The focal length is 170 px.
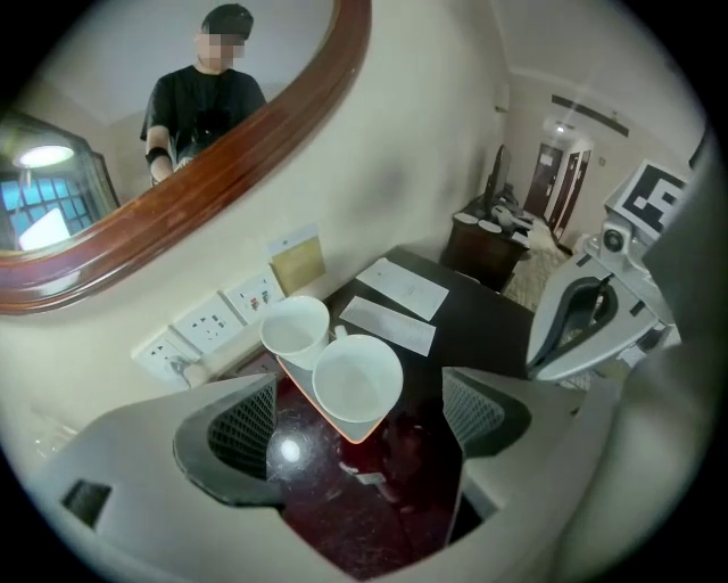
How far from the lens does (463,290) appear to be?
405 millimetres

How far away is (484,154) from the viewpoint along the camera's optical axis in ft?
3.361

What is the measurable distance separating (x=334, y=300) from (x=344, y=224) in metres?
0.172

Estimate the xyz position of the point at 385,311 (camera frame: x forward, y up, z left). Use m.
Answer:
(0.369, -0.051, -0.055)

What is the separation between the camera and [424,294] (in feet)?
1.310

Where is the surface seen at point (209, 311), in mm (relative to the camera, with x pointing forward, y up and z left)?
(216, -37, 234)

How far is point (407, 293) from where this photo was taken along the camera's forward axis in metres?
0.404

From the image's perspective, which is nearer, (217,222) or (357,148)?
(217,222)

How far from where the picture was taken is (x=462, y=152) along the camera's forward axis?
0.663 meters

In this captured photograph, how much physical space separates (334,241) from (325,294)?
0.128 metres

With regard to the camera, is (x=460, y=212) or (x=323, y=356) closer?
(x=323, y=356)

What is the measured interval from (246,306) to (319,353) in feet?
0.559

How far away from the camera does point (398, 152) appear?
14.35 inches

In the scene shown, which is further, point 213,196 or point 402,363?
point 402,363

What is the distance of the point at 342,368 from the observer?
7.01 inches

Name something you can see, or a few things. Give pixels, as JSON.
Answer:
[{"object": "cup", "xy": [357, 382]}]

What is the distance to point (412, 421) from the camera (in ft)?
0.709

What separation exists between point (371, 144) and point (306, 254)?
0.891 feet
